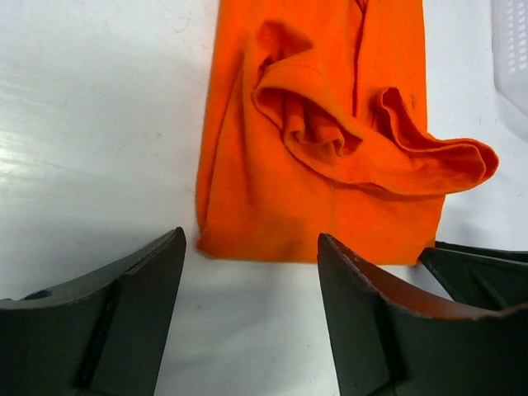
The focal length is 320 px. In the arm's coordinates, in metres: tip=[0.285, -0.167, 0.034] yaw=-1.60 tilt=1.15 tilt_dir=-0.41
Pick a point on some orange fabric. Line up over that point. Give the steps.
Orange fabric: pixel (318, 144)
Where the gripper would land: (238, 238)
Gap right in the picture ≈ 0.040 m
Gap up in the picture ≈ 0.051 m
Picture right, in the arm's axes = (cos(yaw), sin(yaw)) = (cos(-1.60), sin(-1.60)) = (-0.029, -1.000)
Picture up, in the arm's axes = (-sin(yaw), cos(yaw)) = (1.000, -0.029)
Move = gap right × picture right + gap up × picture up = 0.040 × (-0.029, -1.000) + 0.051 × (1.000, -0.029) = (0.050, -0.041) m
New position = tip + move = (0.285, -0.167) + (0.050, -0.041) = (0.335, -0.208) m
Distance to move = √(0.050² + (-0.041)²) = 0.065 m
Lined up already (within 0.02 m)? 0.065 ≥ 0.02, so no
